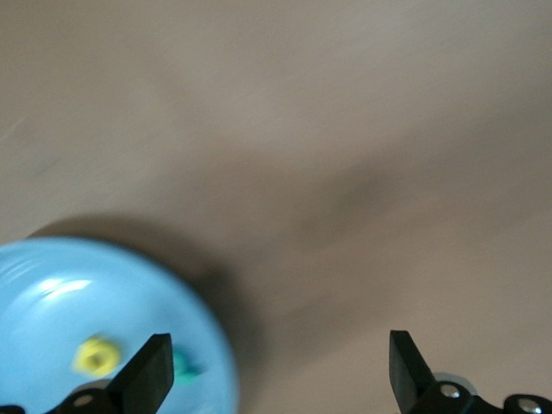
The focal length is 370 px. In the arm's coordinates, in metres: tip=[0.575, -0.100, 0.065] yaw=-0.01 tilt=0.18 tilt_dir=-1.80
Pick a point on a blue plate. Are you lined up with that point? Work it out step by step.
Blue plate: at (70, 291)
Spot straight below the gripper: (294, 268)
Offset right in the picture ≈ -0.145 m
Offset up in the picture ≈ -0.012 m
Picture right, in the arm's axes = (cos(yaw), sin(yaw)) = (cos(-0.01), sin(-0.01)) = (1.000, -0.010)
Picture up, in the arm's axes = (-sin(yaw), cos(yaw)) = (0.010, 1.000)
Move = offset right × picture right + offset up × picture up = -0.145 × (1.000, -0.010) + (-0.012) × (0.010, 1.000) = (-0.145, -0.011) m
Target = tip + move = (0.575, -0.100) + (-0.145, -0.011) = (0.430, -0.111) m
Length of the move = √((-0.145)² + (-0.011)²) = 0.145 m
Lined up (within 0.02 m)? 0.145 ≥ 0.02, so no
